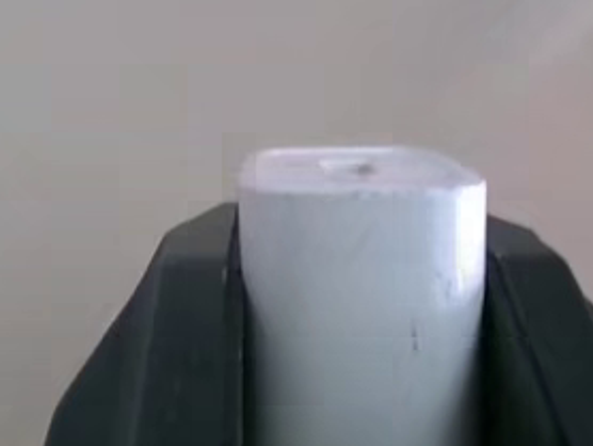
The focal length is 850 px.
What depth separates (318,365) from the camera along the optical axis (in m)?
0.070

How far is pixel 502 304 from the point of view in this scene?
2.84 inches

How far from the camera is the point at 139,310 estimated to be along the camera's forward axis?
0.072 meters

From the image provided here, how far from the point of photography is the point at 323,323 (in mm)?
70

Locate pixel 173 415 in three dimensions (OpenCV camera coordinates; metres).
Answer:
(-0.009, 0.014, 0.060)

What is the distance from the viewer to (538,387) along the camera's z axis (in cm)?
6.4

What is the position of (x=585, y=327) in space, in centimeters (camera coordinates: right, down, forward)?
(2.3, 0.8, 6.9)

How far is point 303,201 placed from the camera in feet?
0.230

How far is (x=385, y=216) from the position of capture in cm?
6.9

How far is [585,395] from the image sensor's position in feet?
0.209

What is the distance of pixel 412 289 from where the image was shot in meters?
0.070
